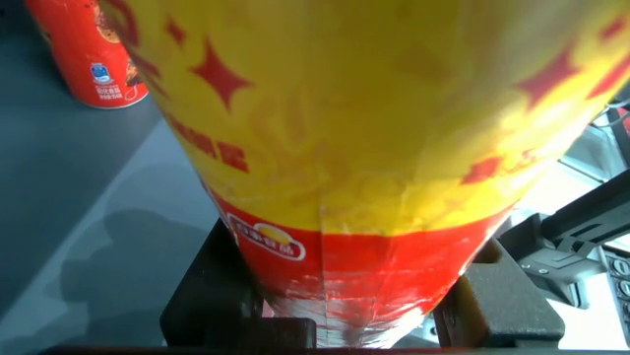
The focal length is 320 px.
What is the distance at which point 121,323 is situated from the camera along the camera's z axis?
20.0 centimetres

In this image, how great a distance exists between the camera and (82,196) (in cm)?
23.3

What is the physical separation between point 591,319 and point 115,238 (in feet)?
1.486

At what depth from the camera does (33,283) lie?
199 mm

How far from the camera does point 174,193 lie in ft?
0.823

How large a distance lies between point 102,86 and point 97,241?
0.397 feet

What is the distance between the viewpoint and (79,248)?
0.705 feet

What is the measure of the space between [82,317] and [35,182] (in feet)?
0.341

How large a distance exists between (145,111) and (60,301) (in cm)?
15.7

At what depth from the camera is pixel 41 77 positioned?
0.892 feet

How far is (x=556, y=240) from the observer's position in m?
0.295

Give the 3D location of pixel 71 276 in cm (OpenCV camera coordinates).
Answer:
(-15.5, 6.1, 20.6)

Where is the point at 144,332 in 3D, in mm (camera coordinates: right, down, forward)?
(-105, 93, 200)

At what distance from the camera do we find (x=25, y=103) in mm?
258

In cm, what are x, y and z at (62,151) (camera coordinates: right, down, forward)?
(-19.1, -2.2, 24.6)

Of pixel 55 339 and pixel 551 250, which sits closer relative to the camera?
pixel 55 339

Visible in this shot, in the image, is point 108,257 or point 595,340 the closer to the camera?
point 108,257

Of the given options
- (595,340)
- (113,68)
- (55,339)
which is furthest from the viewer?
(595,340)

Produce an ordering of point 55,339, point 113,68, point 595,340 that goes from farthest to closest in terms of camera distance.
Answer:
1. point 595,340
2. point 113,68
3. point 55,339

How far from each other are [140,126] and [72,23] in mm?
84

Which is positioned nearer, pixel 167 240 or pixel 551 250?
pixel 167 240

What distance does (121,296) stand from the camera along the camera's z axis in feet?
0.680

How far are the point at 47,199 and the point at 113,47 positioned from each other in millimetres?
117
